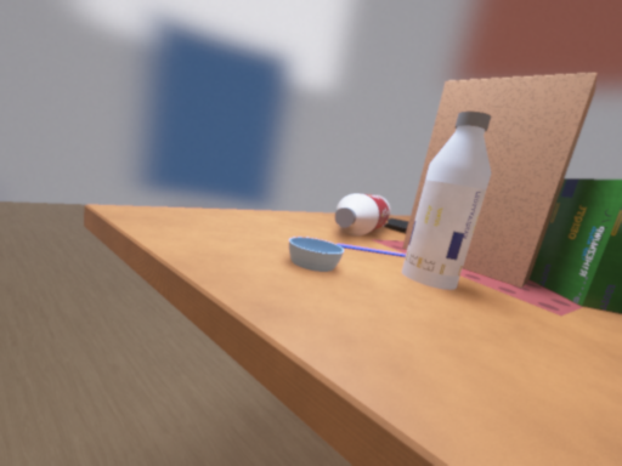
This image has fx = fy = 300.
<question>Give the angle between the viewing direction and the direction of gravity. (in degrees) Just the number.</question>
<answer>79</answer>
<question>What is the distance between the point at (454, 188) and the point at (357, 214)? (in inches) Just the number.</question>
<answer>7.1</answer>
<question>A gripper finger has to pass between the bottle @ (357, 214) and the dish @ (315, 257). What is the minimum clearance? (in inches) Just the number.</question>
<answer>4.7</answer>
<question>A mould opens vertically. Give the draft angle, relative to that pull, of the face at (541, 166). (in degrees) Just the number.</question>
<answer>0</answer>
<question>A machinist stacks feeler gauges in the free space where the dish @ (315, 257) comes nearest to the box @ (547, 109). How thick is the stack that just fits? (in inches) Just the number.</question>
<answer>7.6</answer>
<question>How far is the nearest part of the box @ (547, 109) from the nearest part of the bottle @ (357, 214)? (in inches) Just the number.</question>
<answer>2.0</answer>
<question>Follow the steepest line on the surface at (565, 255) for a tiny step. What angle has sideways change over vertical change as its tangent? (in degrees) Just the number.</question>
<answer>0</answer>
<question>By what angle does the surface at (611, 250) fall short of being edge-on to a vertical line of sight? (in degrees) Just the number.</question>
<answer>0</answer>
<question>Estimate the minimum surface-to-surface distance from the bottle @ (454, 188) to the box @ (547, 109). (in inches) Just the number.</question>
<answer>3.3</answer>
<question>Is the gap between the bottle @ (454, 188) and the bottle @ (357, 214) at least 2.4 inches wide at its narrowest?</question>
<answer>Yep.</answer>
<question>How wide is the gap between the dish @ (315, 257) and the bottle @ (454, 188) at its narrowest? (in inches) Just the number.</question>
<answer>3.0</answer>
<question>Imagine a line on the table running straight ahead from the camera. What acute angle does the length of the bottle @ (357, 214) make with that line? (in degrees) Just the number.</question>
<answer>23</answer>
